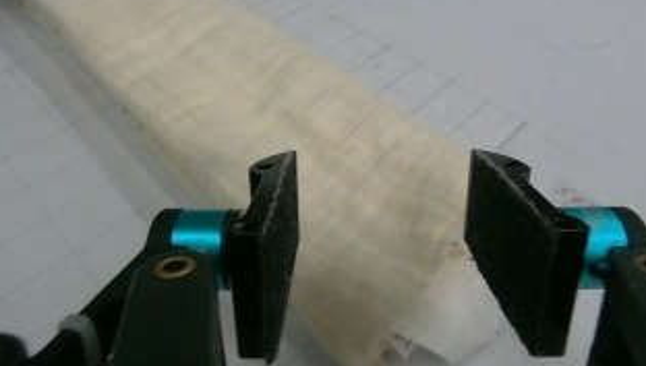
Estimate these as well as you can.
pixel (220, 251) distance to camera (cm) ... 7.5
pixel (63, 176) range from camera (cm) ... 17.5
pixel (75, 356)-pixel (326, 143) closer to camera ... pixel (75, 356)
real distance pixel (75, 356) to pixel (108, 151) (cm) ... 13.8
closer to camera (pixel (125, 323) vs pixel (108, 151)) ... pixel (125, 323)
